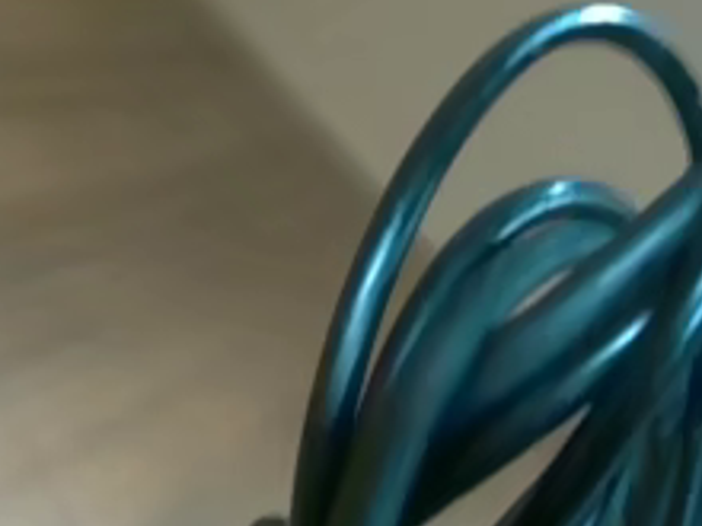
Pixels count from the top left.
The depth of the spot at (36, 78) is 705 mm.
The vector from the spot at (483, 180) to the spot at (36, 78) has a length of 360 mm.
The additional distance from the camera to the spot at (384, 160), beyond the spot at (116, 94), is 174 mm.
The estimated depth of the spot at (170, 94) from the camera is 802 mm.
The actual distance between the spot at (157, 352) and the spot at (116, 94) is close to 234 mm.
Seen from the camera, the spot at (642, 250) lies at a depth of 102 mm.
